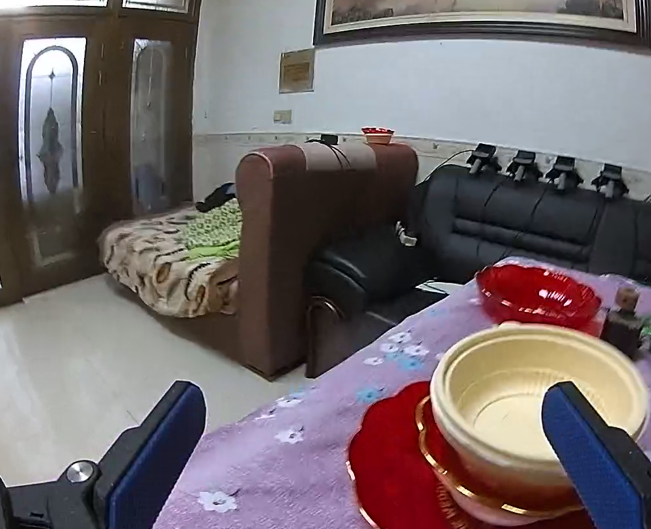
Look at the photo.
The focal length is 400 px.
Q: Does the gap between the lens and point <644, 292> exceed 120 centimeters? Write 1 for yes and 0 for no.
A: 0
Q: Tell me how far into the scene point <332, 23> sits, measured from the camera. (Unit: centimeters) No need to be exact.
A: 210
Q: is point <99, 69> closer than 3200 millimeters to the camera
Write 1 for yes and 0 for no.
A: 1
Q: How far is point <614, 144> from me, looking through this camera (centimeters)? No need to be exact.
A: 134
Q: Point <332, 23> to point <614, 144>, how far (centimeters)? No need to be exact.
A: 171
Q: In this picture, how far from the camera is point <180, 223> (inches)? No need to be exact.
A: 96
